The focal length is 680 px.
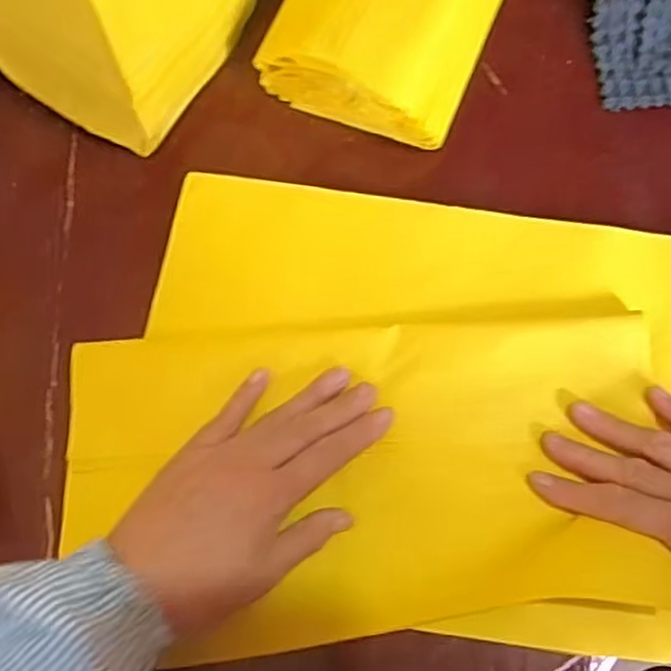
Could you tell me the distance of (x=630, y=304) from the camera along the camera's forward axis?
0.420 m

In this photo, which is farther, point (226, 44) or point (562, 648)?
point (226, 44)

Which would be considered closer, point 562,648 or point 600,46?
point 562,648

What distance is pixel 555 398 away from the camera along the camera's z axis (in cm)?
40.9

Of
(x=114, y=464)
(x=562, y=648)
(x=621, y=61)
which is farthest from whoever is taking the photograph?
(x=621, y=61)

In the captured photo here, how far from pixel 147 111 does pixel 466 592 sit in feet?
1.184

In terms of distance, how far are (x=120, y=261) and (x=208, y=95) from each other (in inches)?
5.49

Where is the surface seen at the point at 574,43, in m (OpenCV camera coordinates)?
(0.177, -0.214, 0.506)

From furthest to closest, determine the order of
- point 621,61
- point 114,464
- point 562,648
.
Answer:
1. point 621,61
2. point 114,464
3. point 562,648

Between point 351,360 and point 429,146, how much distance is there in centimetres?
16.6

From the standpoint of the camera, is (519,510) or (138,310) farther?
(138,310)

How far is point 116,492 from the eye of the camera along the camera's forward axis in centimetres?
41.2

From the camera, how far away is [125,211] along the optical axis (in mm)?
485

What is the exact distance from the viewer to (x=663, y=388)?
397 mm

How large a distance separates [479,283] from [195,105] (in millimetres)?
242

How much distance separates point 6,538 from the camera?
0.478 meters

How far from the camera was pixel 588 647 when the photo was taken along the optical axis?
0.374 meters

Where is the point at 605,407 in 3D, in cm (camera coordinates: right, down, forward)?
(16.7, 4.4, 40.2)

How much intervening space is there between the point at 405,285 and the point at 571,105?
0.628 ft

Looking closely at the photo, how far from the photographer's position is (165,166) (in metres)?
0.499

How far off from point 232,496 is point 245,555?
0.104ft

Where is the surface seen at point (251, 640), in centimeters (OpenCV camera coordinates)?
(-4.4, 16.0, 34.9)

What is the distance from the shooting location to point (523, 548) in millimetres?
380
